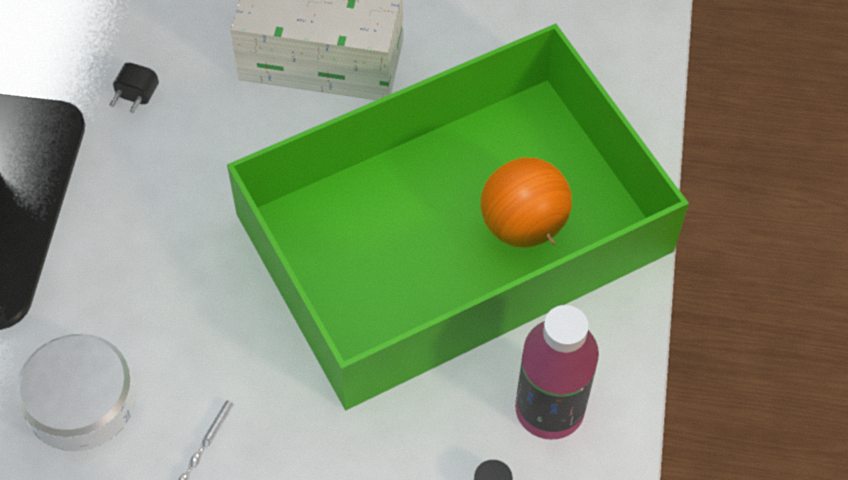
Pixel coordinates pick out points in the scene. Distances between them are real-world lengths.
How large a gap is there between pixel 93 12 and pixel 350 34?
0.847 feet

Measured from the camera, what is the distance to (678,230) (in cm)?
118.4

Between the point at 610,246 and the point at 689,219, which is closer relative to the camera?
the point at 610,246

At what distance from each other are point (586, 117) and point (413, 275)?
0.20 meters

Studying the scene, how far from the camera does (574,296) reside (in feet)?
3.89

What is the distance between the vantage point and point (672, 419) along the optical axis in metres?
1.92

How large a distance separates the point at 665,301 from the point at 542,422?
0.16 metres

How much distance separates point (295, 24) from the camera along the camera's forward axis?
1241 millimetres

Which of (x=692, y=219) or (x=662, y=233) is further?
(x=692, y=219)

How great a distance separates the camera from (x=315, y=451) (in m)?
1.12

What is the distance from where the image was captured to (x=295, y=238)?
1215 mm

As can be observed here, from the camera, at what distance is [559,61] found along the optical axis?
1256 mm

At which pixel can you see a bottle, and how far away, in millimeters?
[556,374], 1043 millimeters

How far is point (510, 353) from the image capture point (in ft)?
3.83

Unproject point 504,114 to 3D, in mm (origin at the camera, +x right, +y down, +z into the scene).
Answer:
(69, -108, 1280)

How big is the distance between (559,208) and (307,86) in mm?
264

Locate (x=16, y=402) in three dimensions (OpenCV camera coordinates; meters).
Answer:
(-0.313, 0.125, 1.143)

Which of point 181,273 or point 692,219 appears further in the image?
point 692,219
